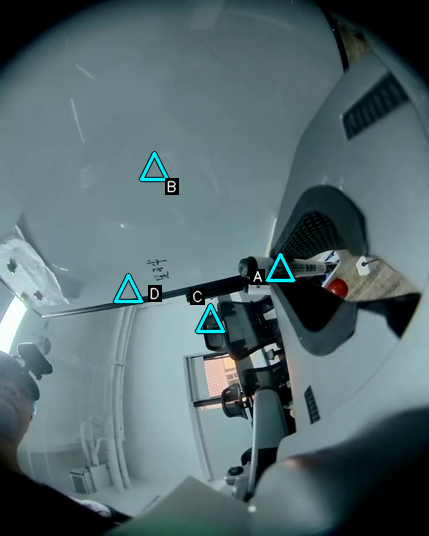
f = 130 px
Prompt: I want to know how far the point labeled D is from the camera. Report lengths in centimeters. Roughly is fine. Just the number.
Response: 21

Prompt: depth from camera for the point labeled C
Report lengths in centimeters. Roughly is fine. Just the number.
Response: 103

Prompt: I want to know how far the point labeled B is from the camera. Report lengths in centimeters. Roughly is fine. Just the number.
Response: 10

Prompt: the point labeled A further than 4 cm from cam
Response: Yes.

